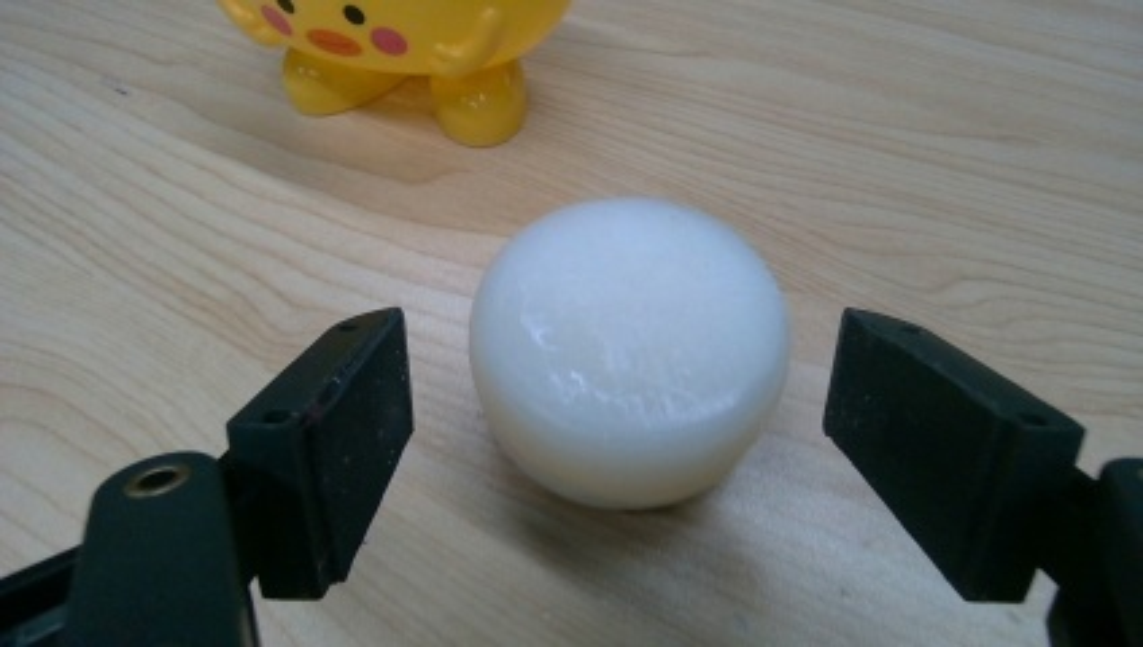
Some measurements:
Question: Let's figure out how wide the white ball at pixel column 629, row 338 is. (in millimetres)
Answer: 61 millimetres wide.

